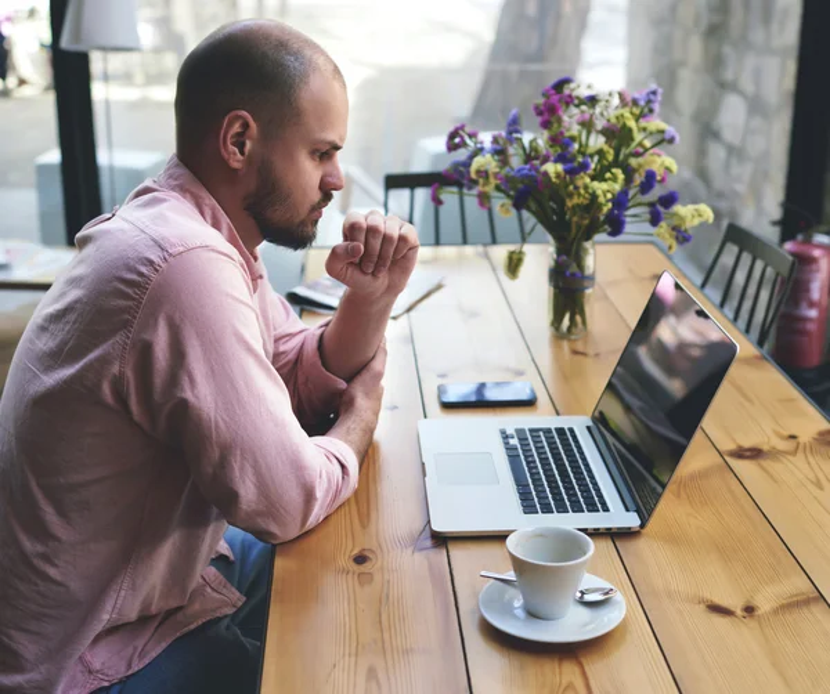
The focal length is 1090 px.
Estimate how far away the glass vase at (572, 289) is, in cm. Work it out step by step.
Edge pixels: (580, 245), (580, 336)
Physical span across the line of sight ≈ 16.6 cm
Apparent span = 336 - 245 = 91 px
Depth = focal length × physical span / apparent span = 1090 × 16.6 / 91 = 198.8 cm
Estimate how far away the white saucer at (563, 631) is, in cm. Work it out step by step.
Edge pixels: (481, 615), (625, 605)
Physical span across the line of sight ≈ 14.8 cm
Apparent span = √((625 - 481)² + (615 - 605)²) = 144 px
Depth = focal length × physical span / apparent span = 1090 × 14.8 / 144 = 112.0 cm
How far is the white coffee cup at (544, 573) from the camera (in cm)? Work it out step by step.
Edge pixels: (550, 526), (550, 619)
Physical span across the line of sight ≈ 9.4 cm
Apparent span = 619 - 526 = 93 px
Depth = focal length × physical span / apparent span = 1090 × 9.4 / 93 = 110.2 cm
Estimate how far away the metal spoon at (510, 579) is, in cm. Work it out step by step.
Edge pixels: (481, 577), (616, 594)
Physical span across the line of sight ≈ 14.3 cm
Apparent span = √((616 - 481)² + (594 - 577)²) = 136 px
Depth = focal length × physical span / apparent span = 1090 × 14.3 / 136 = 114.6 cm
